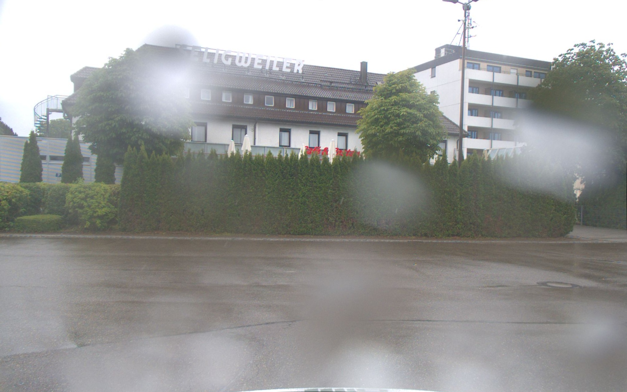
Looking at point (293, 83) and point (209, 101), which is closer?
point (209, 101)

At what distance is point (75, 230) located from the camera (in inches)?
766

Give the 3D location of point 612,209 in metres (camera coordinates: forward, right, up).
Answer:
(25.02, 13.94, -0.77)

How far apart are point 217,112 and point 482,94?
1695 inches

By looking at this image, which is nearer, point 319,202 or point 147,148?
point 319,202

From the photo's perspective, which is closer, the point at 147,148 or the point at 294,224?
the point at 294,224

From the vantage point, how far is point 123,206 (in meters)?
19.2

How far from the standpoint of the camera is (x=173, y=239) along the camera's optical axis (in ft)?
63.5

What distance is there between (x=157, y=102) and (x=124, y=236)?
6.59m

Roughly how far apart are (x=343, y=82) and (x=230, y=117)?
43.0 ft

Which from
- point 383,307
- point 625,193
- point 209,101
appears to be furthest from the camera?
point 209,101

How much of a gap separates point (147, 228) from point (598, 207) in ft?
68.9

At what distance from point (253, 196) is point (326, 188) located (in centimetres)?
271

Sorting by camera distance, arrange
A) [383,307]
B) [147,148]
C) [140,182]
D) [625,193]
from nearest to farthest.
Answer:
[383,307]
[140,182]
[147,148]
[625,193]

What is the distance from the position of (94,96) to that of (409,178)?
13622 mm

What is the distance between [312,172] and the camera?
19.7 m

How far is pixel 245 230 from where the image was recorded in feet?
63.9

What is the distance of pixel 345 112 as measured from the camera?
45744 mm

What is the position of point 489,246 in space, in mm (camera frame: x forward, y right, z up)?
(20050, 6488, -1939)

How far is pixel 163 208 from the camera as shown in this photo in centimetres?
1930

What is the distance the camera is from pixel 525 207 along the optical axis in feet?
66.2

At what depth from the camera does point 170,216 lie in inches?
768

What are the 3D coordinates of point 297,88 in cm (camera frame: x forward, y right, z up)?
(4544, -185, 858)
